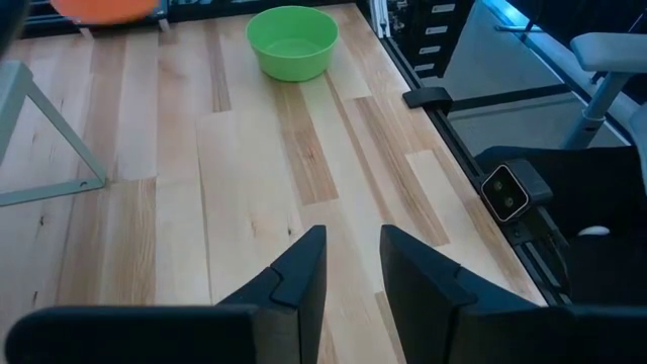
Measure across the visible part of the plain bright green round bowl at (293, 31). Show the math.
Real size ≈ 11.1 cm
Edge pixels: (251, 43), (334, 43)
Size in pixels = 334 - 251 = 83 px
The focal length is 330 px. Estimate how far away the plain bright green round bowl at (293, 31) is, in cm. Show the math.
Depth = focal length * real size / size in pixels = 330 * 11.1 / 83 = 44.1 cm
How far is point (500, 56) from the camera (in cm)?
190.2
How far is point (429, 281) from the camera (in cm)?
6.8
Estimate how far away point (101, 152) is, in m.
0.355
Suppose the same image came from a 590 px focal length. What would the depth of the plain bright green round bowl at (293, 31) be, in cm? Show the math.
Depth = focal length * real size / size in pixels = 590 * 11.1 / 83 = 78.9 cm
